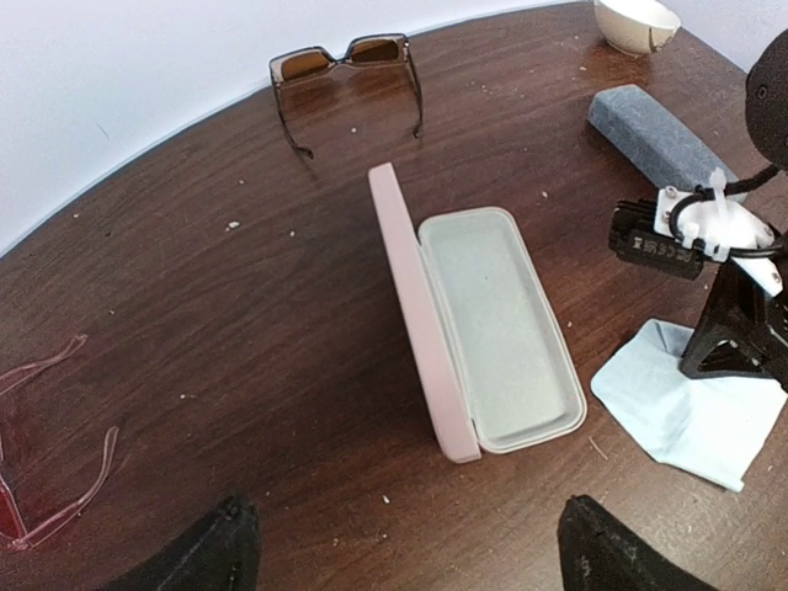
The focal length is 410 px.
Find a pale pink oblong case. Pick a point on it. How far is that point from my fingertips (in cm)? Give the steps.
Where the fingertips would meet: pixel (409, 522), depth ≈ 9.3 cm
Pale pink oblong case: pixel (456, 431), depth ≈ 16.0 cm
Ahead = object depth - fingertip depth = 16.0 - 9.3 = 6.7 cm
Right of the fingertips ≈ 1.9 cm
Down from the fingertips ≈ -0.4 cm
Total distance = √(ahead² + right² + down²) = √(6.7² + 1.9² + (-0.4)²) = 7.0 cm
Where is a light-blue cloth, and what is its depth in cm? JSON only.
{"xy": [707, 427], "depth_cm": 22.2}
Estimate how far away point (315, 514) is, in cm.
21.8
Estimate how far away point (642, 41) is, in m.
0.372
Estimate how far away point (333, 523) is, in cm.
21.5
